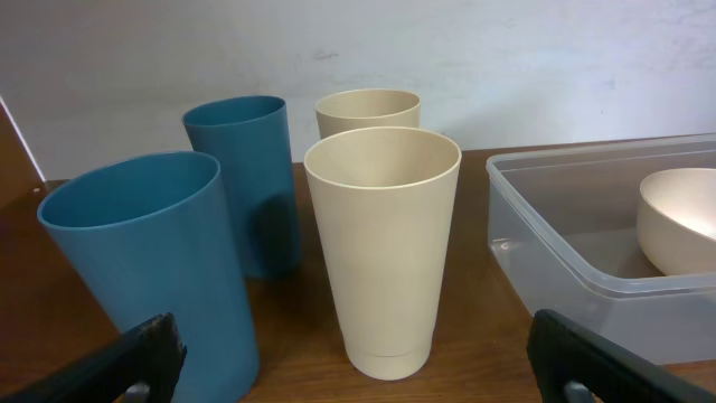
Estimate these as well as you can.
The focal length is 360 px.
At what distance from the camera does pixel [397, 92] appear in mm? Roughly is fine. Leave out the unit. -> 327
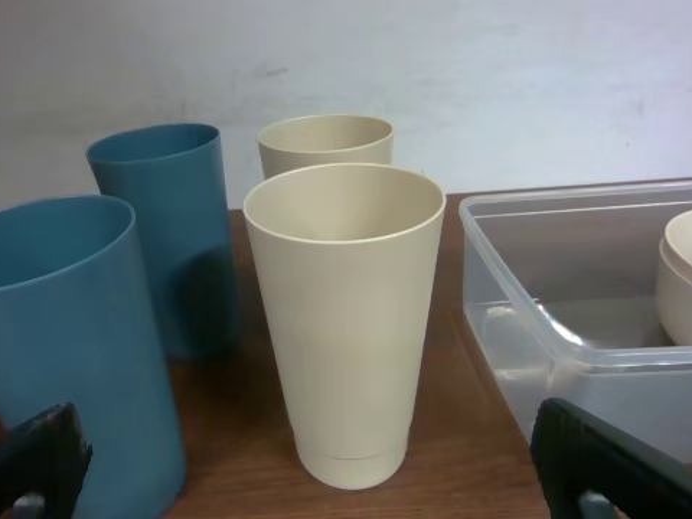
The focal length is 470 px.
At what distance from the camera does pixel [172, 185] appear in mm? Roughly is fine. Leave out the unit. -> 285
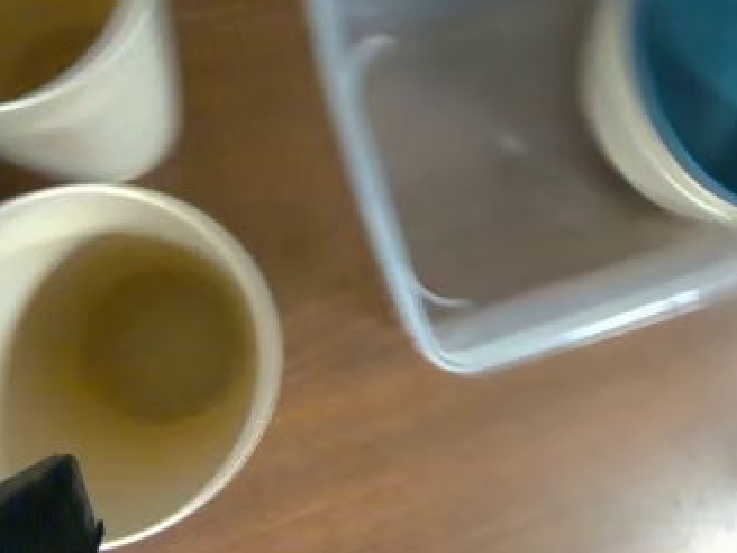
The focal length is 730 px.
At what distance from the camera does pixel [93, 37] appear in mm? Roughly is fine. Leave out the unit. -> 344
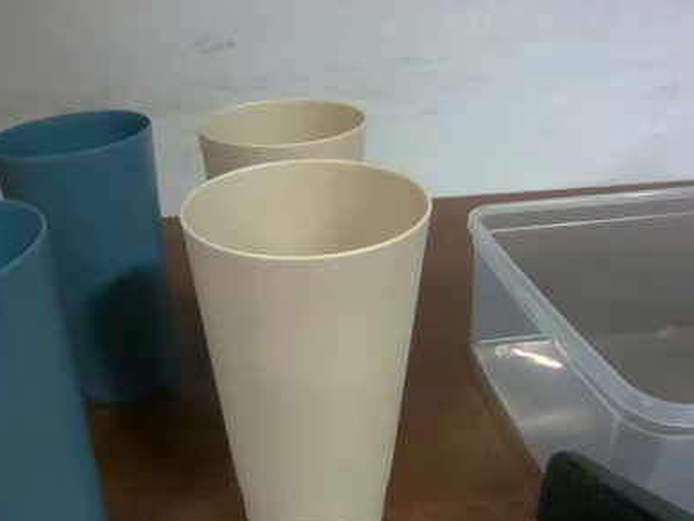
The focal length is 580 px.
At what distance from the camera does pixel [136, 47] appear in mm? Roughly is fine. Leave out the unit. -> 531
